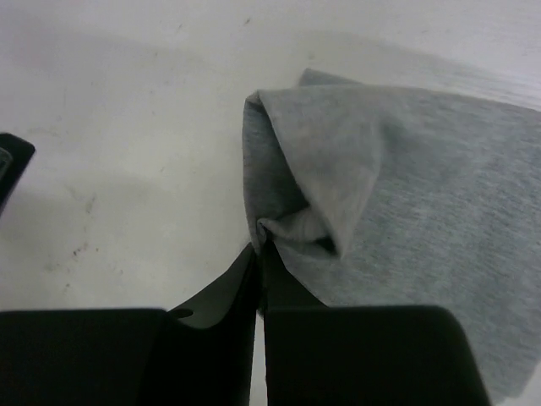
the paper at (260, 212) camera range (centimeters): no paper in view
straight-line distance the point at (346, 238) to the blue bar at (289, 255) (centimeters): blue bar not visible
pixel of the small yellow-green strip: no small yellow-green strip in view
